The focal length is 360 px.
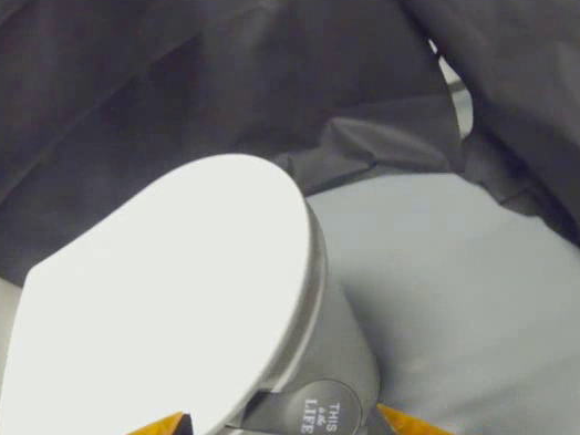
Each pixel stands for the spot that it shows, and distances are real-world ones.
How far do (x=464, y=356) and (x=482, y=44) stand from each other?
21.27 inches

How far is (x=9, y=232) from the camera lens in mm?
854

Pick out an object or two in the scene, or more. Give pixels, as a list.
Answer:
- bowl (342,342)
- white toilet lid (171,320)

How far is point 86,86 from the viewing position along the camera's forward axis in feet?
2.29

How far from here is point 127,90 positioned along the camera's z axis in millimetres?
748

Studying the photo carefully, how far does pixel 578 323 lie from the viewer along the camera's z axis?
1.272ft

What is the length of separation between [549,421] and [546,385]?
6.2cm

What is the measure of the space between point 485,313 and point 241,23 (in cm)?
83.2

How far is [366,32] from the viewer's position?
26.22 inches

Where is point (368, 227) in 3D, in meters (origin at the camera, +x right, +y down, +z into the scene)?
(0.167, 0.021, 0.758)

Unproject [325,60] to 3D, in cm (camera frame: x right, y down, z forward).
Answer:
(8.4, -42.8, 75.6)

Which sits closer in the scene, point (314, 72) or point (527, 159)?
point (527, 159)

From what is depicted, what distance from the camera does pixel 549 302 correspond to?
1.457ft

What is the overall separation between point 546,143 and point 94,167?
98.6 cm

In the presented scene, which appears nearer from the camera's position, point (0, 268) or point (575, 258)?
point (575, 258)

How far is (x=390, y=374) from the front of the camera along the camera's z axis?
48.1cm

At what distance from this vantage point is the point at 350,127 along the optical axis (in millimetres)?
881

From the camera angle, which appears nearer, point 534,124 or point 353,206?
point 534,124
